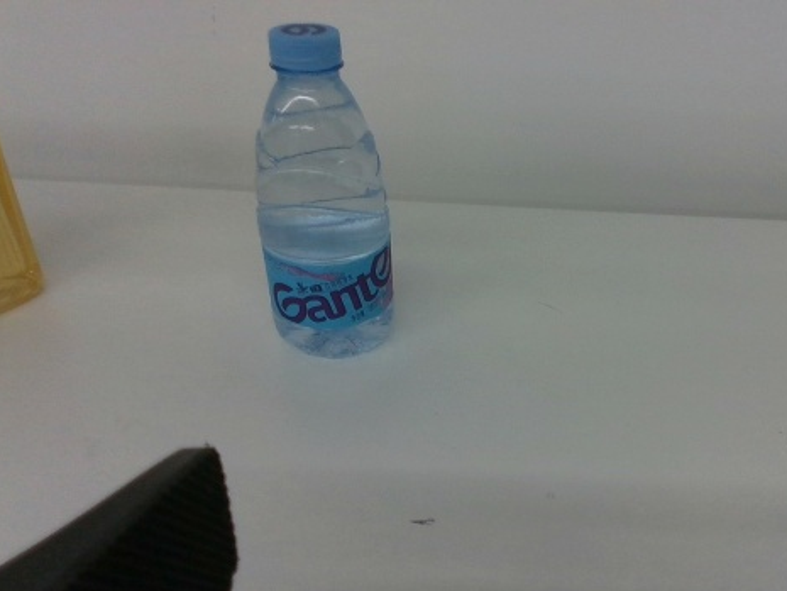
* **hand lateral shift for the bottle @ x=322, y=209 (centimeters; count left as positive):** 9
